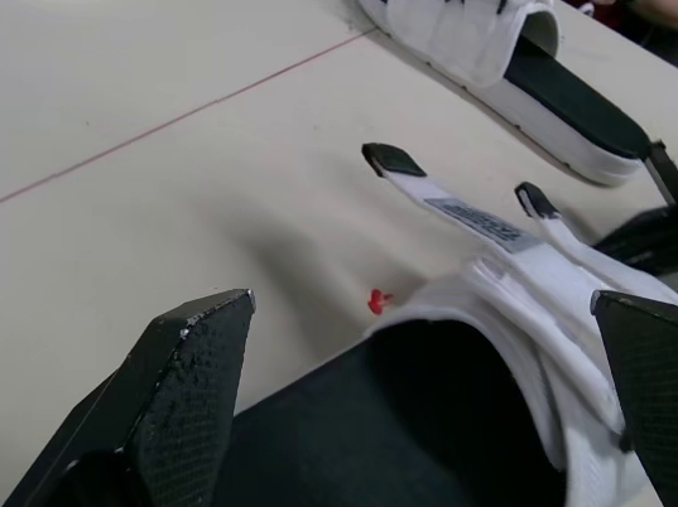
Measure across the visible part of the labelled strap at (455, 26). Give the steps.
Real span ≈ 12.4 cm
Edge pixels: (389, 26), (557, 26)
Apparent span = 557 - 389 = 168 px
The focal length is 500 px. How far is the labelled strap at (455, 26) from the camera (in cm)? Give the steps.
Depth = focal length · real span / apparent span = 500 · 12.4 / 168 = 36.9 cm
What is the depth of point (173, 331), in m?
0.072
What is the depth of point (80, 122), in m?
0.208
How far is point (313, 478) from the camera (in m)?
0.135
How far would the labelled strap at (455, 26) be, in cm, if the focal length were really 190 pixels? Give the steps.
Depth = focal length · real span / apparent span = 190 · 12.4 / 168 = 14.0 cm
